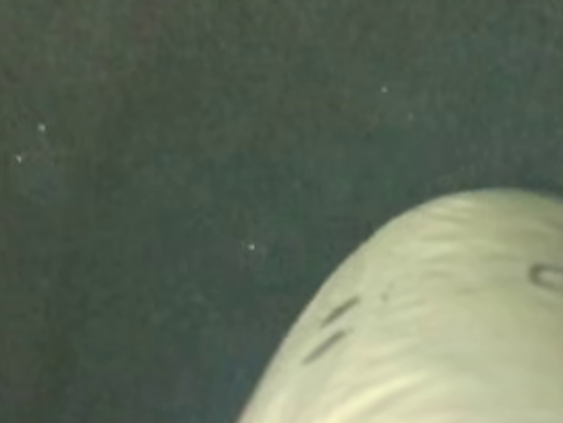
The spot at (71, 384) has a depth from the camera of 208 mm.
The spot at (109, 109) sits 199 mm from the camera.
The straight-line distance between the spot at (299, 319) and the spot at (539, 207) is 44 mm.
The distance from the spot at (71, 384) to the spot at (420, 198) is 64 mm.
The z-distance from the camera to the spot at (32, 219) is 204 mm.
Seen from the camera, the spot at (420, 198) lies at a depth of 193 mm.
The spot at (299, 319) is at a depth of 199 mm.
